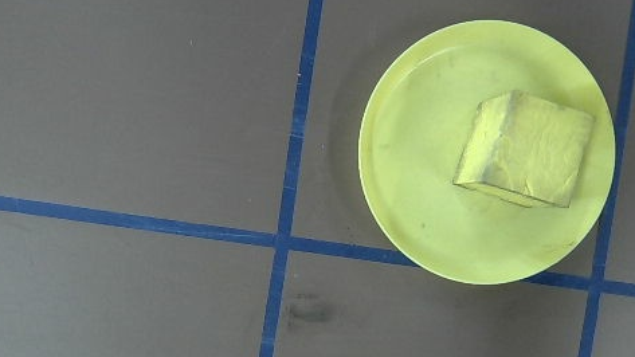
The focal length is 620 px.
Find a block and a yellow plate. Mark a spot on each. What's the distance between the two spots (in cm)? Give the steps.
Block: pixel (522, 153), depth ≈ 39.4 cm
Yellow plate: pixel (469, 236), depth ≈ 45.3 cm
Offset in the image plane ≈ 5.5 cm
Depth offset = 45.3 - 39.4 = 5.9 cm
Total distance = √(offset in the image plane² + depth offset²) = √(5.5² + 5.9²) = 8.1 cm
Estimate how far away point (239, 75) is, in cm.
44.3
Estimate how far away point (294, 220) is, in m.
0.45
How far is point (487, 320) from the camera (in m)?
0.46
